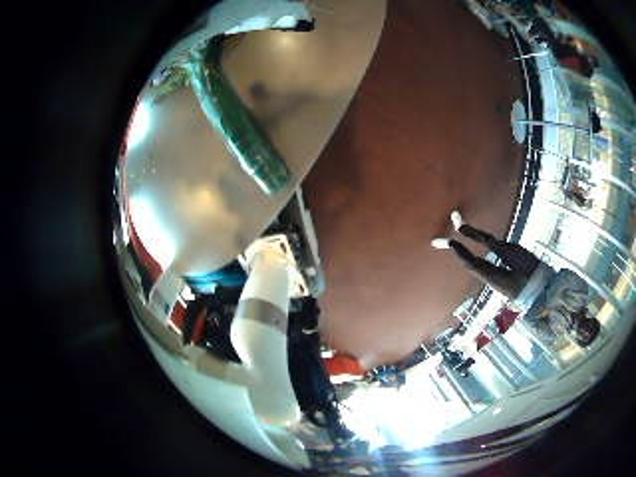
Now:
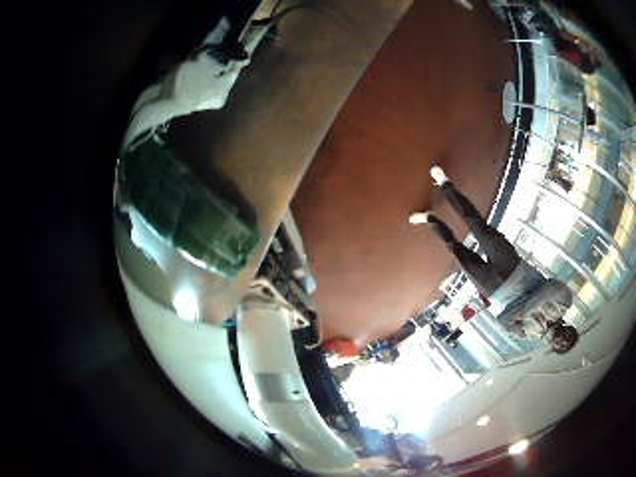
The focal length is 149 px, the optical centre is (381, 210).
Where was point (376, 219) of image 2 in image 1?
[389, 234]
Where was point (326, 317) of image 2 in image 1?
[334, 330]
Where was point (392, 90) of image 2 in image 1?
[403, 117]
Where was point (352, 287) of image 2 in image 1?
[362, 301]
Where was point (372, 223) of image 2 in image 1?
[385, 238]
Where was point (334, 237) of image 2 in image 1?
[348, 247]
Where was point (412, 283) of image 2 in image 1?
[424, 305]
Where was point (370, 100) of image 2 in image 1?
[384, 127]
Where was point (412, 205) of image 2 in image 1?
[424, 223]
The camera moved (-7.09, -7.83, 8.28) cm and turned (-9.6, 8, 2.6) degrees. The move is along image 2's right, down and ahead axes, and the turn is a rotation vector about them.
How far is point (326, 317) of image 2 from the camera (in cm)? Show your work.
Match in image 1: (334, 330)
Lens distortion: too large to triangulate
Depth by eye ≈ 155.7 cm
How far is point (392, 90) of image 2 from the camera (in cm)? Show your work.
Match in image 1: (403, 117)
Lens distortion: too large to triangulate
Depth by eye ≈ 75.5 cm
